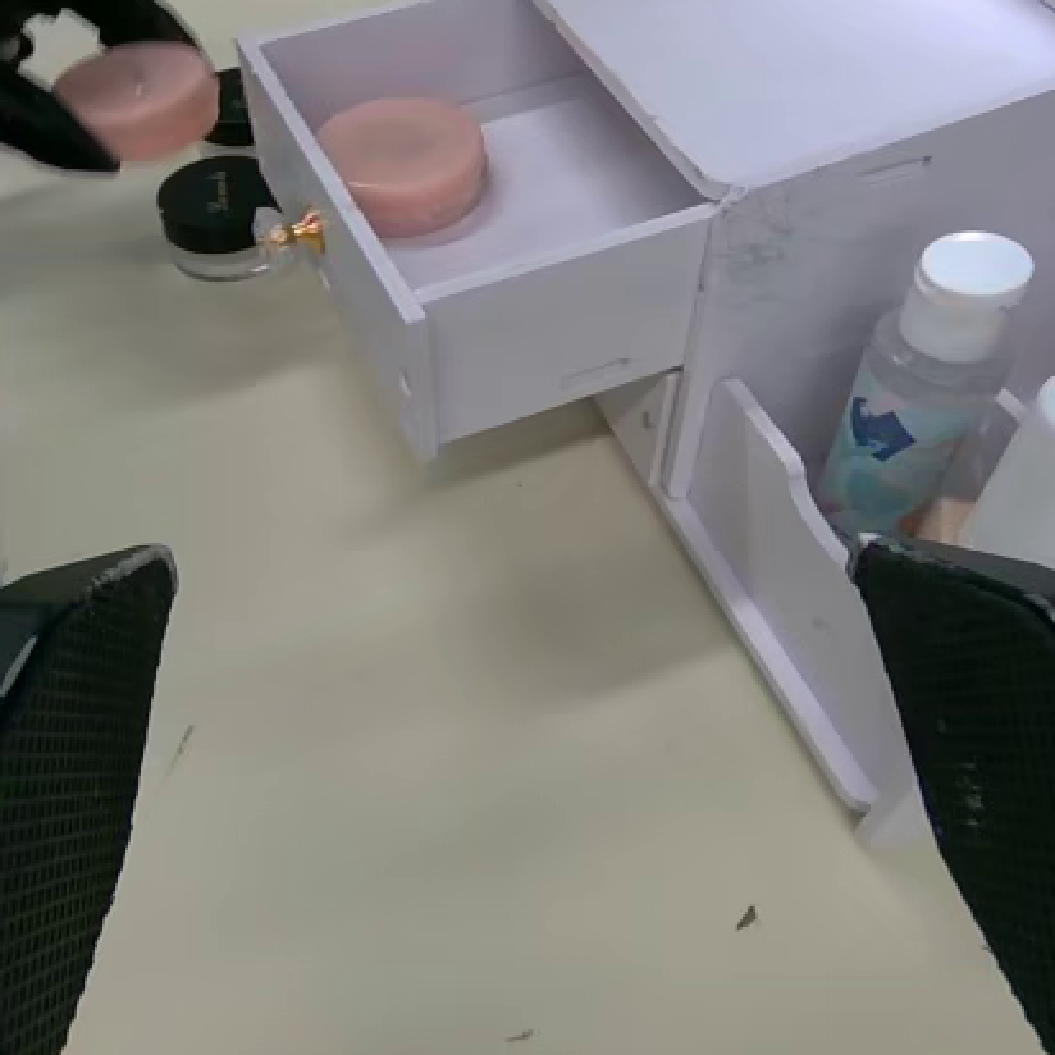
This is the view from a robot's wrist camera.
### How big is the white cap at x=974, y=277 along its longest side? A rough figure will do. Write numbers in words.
One inch.

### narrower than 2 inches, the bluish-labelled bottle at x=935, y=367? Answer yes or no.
Yes.

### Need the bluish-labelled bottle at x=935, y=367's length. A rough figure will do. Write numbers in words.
Three inches.

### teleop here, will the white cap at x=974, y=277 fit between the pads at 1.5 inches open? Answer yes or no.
Yes.

